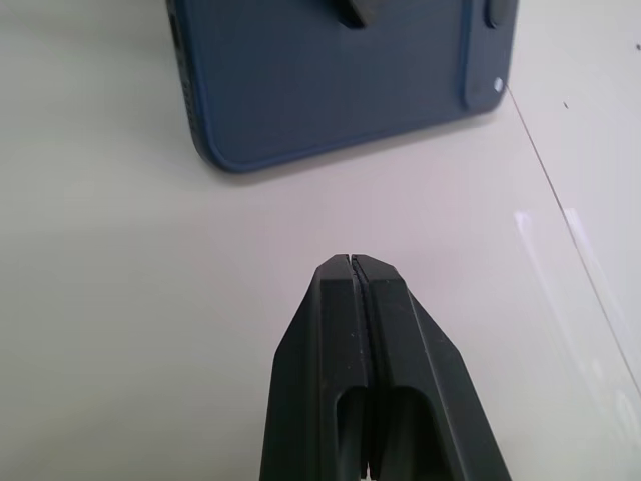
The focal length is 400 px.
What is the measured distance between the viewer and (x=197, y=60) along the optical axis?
4.98 inches

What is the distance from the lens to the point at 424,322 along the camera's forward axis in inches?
2.74

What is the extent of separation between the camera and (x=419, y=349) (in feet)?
0.20

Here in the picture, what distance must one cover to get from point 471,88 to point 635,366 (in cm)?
18.0

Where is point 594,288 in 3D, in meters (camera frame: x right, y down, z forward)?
(0.162, 0.028, 0.227)

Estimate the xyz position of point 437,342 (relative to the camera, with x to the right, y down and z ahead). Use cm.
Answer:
(2.1, 1.7, 6.7)

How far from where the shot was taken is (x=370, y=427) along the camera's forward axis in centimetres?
6.2

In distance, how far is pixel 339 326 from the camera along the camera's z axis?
65mm

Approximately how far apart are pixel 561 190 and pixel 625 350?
0.10 meters

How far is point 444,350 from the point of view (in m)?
0.07

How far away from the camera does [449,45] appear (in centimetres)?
18.8

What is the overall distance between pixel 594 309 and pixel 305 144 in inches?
7.44

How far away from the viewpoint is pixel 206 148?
0.14m

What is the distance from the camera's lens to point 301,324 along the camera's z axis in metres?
0.07

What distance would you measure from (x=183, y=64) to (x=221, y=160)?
0.03 metres

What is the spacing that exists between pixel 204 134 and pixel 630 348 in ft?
0.83

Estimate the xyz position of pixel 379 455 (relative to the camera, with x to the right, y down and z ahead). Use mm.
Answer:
(10, 35, 63)
